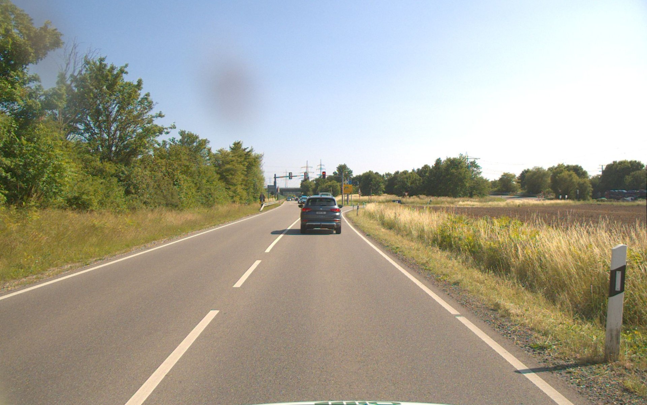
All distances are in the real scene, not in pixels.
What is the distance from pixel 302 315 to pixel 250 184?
67462 mm

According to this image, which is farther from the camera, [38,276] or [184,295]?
[38,276]

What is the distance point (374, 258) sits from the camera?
13.9 m

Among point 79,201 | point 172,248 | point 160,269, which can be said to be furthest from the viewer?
point 79,201

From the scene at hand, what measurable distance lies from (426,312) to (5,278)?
794cm

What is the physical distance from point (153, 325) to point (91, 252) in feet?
29.1

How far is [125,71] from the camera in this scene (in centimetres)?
2842

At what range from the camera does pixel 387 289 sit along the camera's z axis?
9248 mm

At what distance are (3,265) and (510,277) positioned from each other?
10091mm

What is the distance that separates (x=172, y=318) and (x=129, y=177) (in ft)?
71.0

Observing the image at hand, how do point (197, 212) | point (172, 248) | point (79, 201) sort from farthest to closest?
point (197, 212) → point (79, 201) → point (172, 248)

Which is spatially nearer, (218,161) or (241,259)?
(241,259)

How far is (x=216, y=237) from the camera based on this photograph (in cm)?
2038

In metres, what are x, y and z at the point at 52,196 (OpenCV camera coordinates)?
(-9.70, -0.09, 19.09)

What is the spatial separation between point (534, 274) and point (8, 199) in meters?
15.5

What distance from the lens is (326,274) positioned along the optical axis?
10.9m

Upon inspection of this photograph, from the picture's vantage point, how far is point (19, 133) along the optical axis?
17.9m

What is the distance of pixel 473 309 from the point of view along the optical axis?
7.60 meters

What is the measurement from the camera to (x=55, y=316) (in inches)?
274

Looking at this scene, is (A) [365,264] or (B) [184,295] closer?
(B) [184,295]

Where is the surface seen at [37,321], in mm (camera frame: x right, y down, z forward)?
(-3548, 1421, 6622)

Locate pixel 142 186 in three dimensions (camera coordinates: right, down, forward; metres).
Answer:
(-9.29, -0.62, 27.07)

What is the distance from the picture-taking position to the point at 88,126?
89.2 ft
